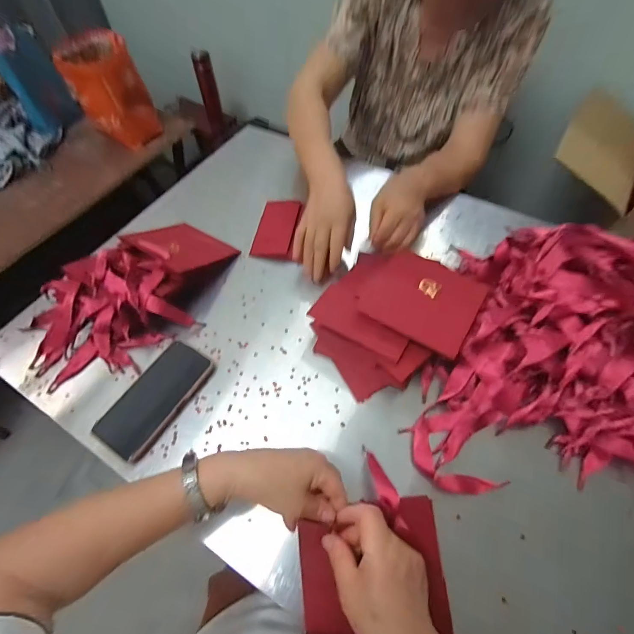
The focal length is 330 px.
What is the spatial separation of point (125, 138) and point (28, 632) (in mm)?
1377

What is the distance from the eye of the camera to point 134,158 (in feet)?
4.050

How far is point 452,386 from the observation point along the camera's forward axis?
431mm

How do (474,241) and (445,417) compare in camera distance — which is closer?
(445,417)

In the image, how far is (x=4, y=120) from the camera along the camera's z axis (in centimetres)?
120.5

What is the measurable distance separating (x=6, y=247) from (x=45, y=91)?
0.714m

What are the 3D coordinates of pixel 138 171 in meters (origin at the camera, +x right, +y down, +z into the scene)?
(-0.688, -0.556, 1.268)

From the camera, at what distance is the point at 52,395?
458 mm

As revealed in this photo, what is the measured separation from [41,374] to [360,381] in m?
0.459

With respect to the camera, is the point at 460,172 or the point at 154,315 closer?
the point at 154,315

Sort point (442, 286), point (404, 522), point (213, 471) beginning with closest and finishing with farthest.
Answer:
point (213, 471) → point (404, 522) → point (442, 286)

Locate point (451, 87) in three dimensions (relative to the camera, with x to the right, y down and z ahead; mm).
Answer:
(278, -478, 710)

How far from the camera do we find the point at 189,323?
1.711ft

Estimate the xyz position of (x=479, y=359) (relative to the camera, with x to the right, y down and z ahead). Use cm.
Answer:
(20.8, 5.5, 43.2)

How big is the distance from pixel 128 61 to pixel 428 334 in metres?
1.396

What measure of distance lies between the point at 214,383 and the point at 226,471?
0.595 feet

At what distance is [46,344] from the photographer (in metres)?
0.481

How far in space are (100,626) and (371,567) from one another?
65.7 centimetres

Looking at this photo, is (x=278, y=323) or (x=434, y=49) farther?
(x=434, y=49)

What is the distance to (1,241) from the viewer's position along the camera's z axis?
1.064 metres

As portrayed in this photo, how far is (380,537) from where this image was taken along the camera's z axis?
0.283 meters

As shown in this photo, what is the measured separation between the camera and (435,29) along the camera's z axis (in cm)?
66.6

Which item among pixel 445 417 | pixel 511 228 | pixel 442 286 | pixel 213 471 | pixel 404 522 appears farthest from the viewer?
pixel 511 228
